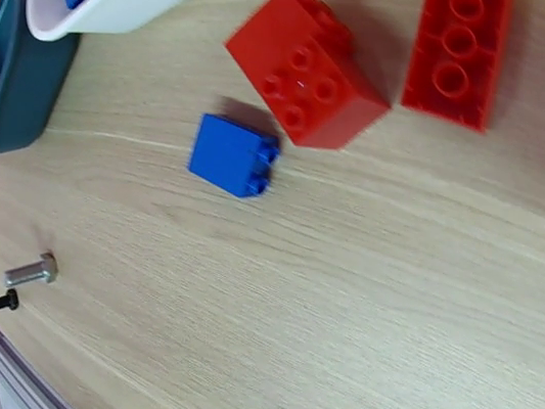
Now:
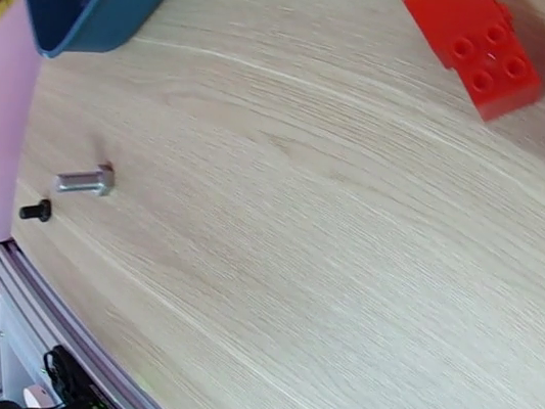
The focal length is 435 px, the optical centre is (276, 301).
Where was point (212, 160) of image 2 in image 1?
[121, 237]
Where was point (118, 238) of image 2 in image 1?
[70, 319]
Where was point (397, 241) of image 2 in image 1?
[284, 289]
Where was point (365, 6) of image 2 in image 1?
[214, 55]
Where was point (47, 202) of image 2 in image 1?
[13, 292]
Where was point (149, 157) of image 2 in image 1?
[77, 242]
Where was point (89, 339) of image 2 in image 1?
out of view
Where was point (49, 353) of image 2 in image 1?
out of view
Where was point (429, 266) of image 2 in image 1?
[319, 308]
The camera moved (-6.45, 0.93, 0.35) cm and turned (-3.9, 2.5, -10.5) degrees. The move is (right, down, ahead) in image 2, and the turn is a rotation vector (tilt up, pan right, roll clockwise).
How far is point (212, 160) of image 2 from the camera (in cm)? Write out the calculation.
Match in image 1: (121, 237)
Lens distortion: too large to triangulate
Depth by eye ≈ 26.6 cm
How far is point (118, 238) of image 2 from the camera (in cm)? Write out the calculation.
Match in image 1: (70, 319)
Lens distortion: too large to triangulate
Depth by eye ≈ 33.8 cm
